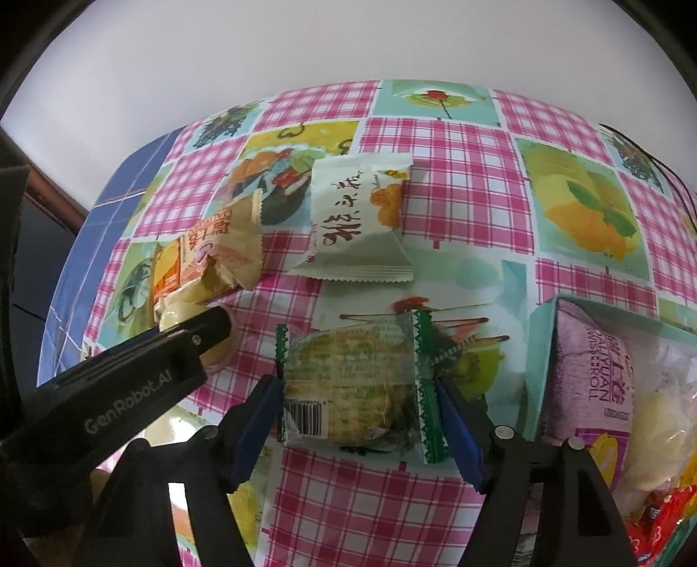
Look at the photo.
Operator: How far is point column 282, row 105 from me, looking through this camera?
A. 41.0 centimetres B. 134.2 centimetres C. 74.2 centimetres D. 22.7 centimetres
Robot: D. 22.7 centimetres
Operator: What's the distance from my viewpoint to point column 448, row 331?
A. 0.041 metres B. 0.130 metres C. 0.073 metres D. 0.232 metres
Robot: B. 0.130 metres
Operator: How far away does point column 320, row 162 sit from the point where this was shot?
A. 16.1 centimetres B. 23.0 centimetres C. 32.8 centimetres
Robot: A. 16.1 centimetres
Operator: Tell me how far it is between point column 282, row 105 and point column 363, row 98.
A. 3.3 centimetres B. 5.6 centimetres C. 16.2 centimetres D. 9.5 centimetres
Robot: D. 9.5 centimetres
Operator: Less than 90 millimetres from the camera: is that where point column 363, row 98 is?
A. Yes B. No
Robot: B. No
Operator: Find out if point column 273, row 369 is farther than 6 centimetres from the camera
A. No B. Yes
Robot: B. Yes
